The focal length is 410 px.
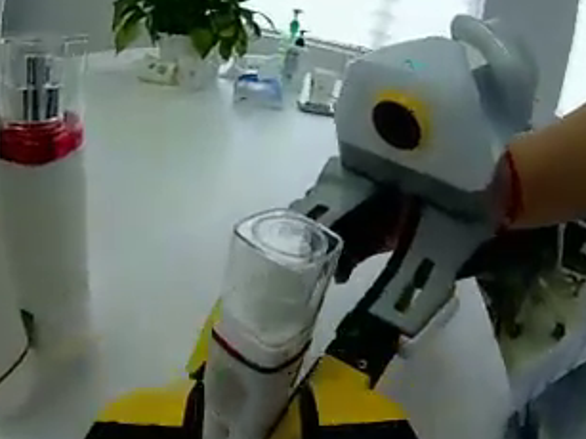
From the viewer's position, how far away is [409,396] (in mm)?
222

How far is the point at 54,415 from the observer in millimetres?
151

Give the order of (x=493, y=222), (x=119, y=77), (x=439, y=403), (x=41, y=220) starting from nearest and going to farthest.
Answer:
(x=41, y=220) → (x=493, y=222) → (x=439, y=403) → (x=119, y=77)

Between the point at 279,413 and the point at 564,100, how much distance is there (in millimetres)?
2733

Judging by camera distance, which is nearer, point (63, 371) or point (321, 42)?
point (63, 371)

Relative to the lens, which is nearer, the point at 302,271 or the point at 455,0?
the point at 302,271

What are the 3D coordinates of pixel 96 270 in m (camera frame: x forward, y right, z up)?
(0.257, -0.136, -0.037)

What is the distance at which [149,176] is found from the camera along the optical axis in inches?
16.36

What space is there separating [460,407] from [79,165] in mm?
250

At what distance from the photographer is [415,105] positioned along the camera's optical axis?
0.459 ft

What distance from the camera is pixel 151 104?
705mm

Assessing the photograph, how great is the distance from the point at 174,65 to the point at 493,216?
89.2 centimetres

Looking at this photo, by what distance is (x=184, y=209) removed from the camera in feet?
1.213

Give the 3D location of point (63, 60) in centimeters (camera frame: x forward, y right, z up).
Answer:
(12.7, -8.6, 6.0)

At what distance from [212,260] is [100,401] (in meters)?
0.154

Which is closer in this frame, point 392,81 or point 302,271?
point 302,271

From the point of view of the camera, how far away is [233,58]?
1.067 meters

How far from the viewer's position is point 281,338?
4.35 inches

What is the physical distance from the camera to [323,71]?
1159 mm

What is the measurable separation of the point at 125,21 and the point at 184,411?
3.467 ft

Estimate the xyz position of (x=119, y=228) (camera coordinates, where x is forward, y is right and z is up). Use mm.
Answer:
(312, -143, -8)

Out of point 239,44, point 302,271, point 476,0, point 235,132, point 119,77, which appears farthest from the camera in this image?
point 476,0

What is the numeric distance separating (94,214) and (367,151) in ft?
0.831
